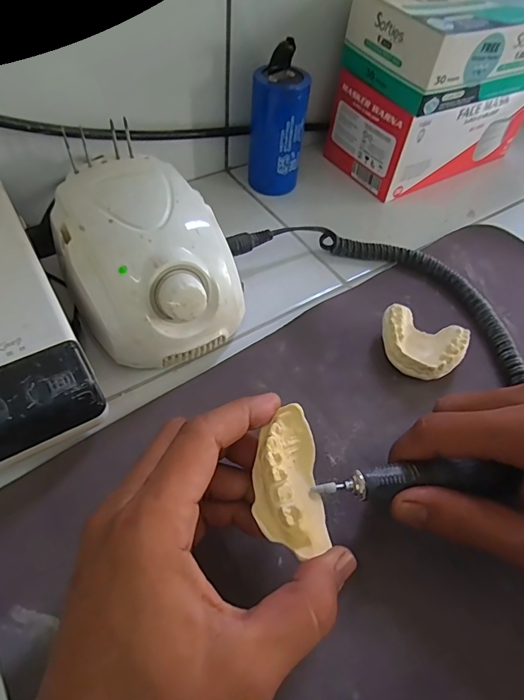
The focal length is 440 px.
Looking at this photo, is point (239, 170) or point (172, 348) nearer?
point (172, 348)

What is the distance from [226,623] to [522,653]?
0.524 ft

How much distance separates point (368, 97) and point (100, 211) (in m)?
0.278

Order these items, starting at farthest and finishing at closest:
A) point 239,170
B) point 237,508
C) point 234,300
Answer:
point 239,170 → point 234,300 → point 237,508

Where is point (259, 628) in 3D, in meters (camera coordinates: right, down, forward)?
(-0.001, 0.105, 0.165)

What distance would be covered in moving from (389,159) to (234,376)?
0.267m

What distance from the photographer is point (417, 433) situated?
23.2 cm

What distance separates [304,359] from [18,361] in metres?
0.182

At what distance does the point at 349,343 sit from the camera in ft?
1.082

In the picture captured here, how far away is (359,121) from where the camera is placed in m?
0.425

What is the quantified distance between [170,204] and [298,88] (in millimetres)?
187

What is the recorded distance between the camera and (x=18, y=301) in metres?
0.247

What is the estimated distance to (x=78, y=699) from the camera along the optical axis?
0.491 feet

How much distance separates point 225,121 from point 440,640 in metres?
0.433

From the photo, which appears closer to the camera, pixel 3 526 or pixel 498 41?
pixel 3 526

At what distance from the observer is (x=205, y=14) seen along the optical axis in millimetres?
354

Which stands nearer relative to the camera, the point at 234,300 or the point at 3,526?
the point at 3,526

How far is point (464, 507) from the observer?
211 millimetres

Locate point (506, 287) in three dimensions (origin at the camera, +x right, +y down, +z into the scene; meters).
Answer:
(0.211, -0.054, 0.379)

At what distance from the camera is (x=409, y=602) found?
0.231m

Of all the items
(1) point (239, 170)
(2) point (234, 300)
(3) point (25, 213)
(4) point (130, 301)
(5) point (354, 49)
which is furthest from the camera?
(1) point (239, 170)

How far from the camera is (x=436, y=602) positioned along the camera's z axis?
23.1 cm

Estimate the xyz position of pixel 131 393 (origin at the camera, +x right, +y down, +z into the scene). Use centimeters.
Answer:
(-8.8, 2.9, 29.7)
